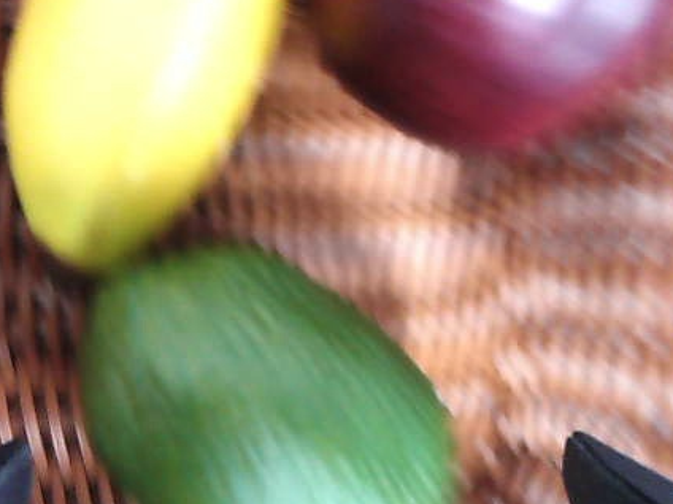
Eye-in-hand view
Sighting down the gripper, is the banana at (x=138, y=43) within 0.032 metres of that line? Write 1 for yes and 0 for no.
0
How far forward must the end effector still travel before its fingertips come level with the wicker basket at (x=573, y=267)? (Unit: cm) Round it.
5 centimetres
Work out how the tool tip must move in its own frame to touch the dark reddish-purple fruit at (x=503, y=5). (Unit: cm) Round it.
3 centimetres to the right, 7 centimetres up, 1 centimetre forward
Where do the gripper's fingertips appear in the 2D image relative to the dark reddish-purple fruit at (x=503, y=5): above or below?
below
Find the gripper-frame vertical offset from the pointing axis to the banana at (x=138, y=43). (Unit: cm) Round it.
7 centimetres up
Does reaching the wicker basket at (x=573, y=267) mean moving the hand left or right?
right
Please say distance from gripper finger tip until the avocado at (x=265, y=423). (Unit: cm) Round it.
1 centimetre
